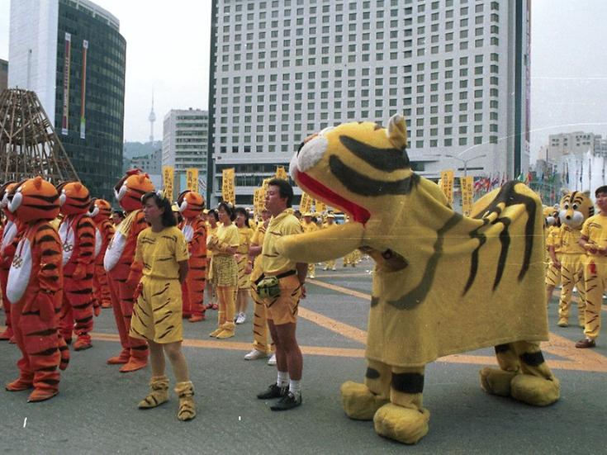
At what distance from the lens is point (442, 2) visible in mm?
4713

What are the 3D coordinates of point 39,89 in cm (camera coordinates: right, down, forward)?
(-598, -312, 1160)

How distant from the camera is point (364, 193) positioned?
3.13 metres

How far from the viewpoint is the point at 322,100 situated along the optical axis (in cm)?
497

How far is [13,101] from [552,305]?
475 inches

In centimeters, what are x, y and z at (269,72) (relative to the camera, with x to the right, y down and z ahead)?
(-35, -159, 522)

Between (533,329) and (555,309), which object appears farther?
(555,309)

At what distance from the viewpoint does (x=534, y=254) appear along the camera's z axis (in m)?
3.92

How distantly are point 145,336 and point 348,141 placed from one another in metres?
2.16

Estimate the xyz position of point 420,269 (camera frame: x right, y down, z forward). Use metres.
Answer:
(0.76, 0.27, 3.30)

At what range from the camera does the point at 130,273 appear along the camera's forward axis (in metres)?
5.01

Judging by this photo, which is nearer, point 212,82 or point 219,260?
point 212,82

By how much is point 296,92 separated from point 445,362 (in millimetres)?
3109

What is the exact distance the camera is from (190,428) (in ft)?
11.8

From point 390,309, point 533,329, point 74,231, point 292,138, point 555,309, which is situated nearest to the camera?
point 390,309

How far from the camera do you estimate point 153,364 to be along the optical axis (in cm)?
401

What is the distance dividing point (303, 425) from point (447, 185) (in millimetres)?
2271

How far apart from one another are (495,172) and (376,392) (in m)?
2.15

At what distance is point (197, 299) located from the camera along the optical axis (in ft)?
25.5

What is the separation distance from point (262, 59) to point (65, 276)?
3.28 metres

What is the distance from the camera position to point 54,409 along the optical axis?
4000mm

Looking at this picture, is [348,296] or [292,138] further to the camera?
[348,296]

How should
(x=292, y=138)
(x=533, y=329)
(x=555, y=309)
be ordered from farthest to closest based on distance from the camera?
(x=555, y=309) > (x=292, y=138) > (x=533, y=329)
